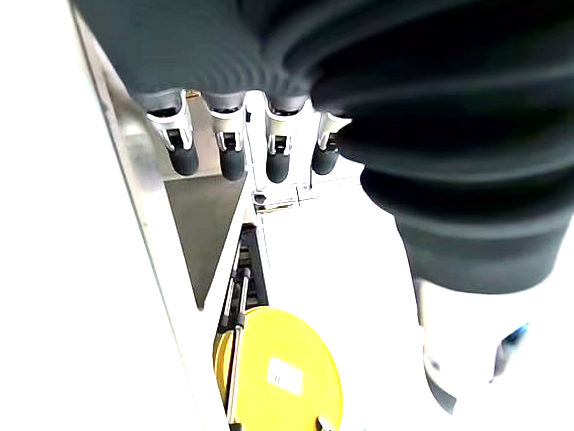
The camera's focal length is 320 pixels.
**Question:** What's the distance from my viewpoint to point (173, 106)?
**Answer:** Approx. 11.0 cm

